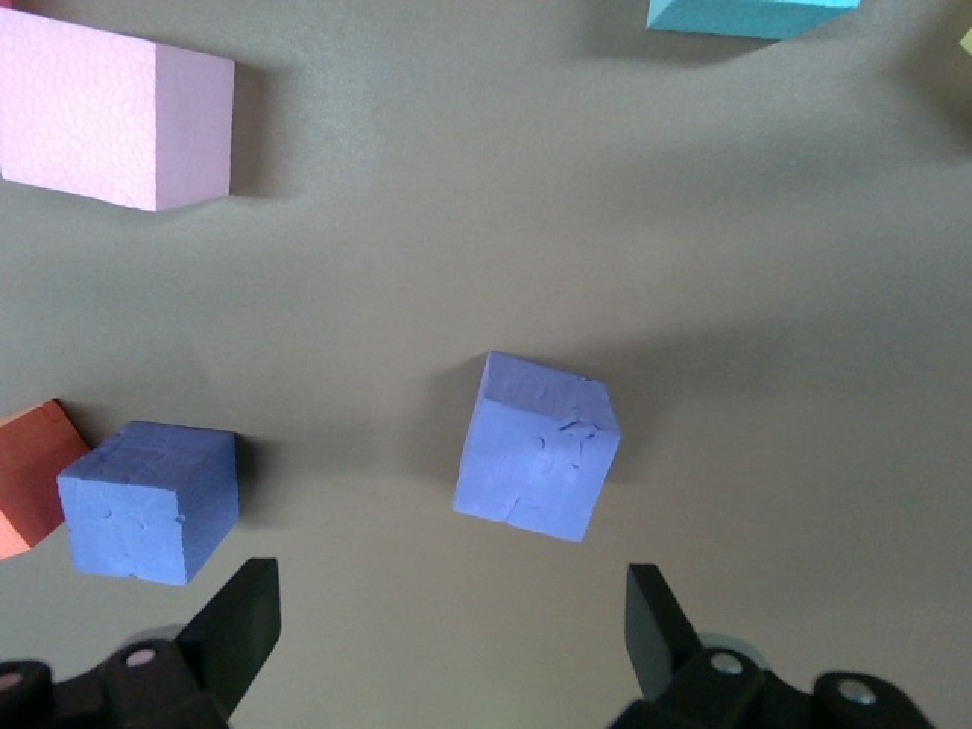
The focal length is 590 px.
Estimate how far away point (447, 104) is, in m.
0.26
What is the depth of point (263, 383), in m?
0.32
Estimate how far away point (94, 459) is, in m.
0.29
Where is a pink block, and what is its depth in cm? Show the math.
Pixel: (113, 117)
Edges: (93, 197), (128, 37)
Apparent size = √((128 - 93)² + (197 - 37)²) = 164 px
True size ≈ 5.9 cm
Distance = focal length · true size / apparent size = 590 · 5.9 / 164 = 21.2 cm
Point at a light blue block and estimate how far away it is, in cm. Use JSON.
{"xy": [544, 433], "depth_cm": 25.1}
